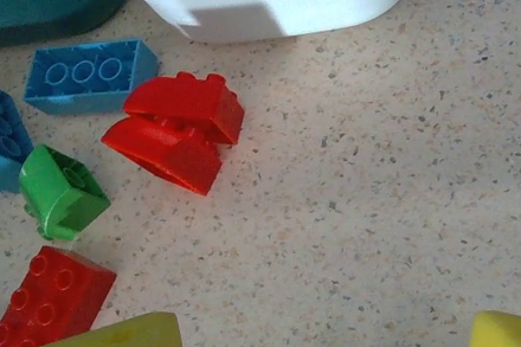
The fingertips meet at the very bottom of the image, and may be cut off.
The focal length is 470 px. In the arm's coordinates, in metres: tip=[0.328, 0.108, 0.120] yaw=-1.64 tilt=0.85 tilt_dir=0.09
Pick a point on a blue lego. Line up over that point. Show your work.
Blue lego: at (84, 78)
Where the gripper would land: (371, 340)
Offset right in the picture: about -0.145 m
Offset up in the picture: about 0.132 m
Picture right, in the arm's axes = (cos(yaw), sin(yaw)) = (cos(-1.64), sin(-1.64)) = (-0.069, -0.998)
Picture up, in the arm's axes = (-sin(yaw), cos(yaw)) = (0.998, -0.069)
Move = offset right * picture right + offset up * picture up = -0.145 * (-0.069, -0.998) + 0.132 * (0.998, -0.069) = (0.142, 0.136) m
Goal = tip + move = (0.328, 0.108) + (0.142, 0.136) = (0.470, 0.244) m
Length of the move = sqrt(0.142^2 + 0.136^2) = 0.197 m
Lined up to begin with (within 0.02 m)? 0.197 >= 0.02, so no
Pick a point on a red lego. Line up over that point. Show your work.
Red lego: at (56, 306)
Where the gripper would land: (371, 340)
Offset right in the picture: about -0.135 m
Offset up in the picture: about 0.015 m
Picture right, in the arm's axes = (cos(yaw), sin(yaw)) = (cos(-1.64), sin(-1.64)) = (-0.069, -0.998)
Picture up, in the arm's axes = (-sin(yaw), cos(yaw)) = (0.998, -0.069)
Move = offset right * picture right + offset up * picture up = -0.135 * (-0.069, -0.998) + 0.015 * (0.998, -0.069) = (0.024, 0.134) m
Goal = tip + move = (0.328, 0.108) + (0.024, 0.134) = (0.352, 0.242) m
Length of the move = sqrt(0.024^2 + 0.134^2) = 0.136 m
Lined up to begin with (within 0.02 m)? 0.136 >= 0.02, so no
